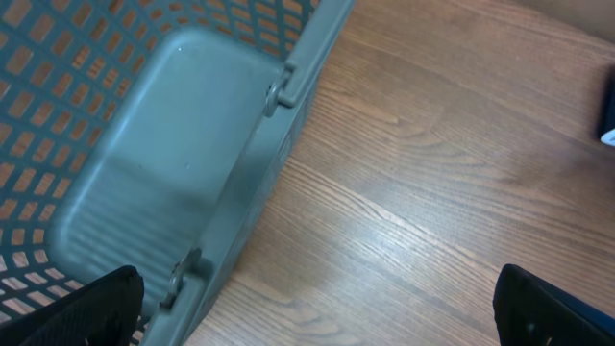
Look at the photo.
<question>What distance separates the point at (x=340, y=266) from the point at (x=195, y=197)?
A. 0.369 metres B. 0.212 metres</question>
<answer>B. 0.212 metres</answer>
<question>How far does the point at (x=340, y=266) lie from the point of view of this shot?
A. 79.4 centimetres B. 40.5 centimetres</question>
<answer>B. 40.5 centimetres</answer>
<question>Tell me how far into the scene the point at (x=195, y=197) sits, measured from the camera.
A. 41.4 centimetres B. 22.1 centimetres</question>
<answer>A. 41.4 centimetres</answer>
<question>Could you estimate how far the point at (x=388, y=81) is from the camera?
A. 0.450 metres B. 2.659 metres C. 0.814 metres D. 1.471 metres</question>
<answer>A. 0.450 metres</answer>
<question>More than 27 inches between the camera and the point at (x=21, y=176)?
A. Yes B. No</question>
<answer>B. No</answer>
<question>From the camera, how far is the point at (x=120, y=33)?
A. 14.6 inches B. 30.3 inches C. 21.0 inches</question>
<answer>A. 14.6 inches</answer>
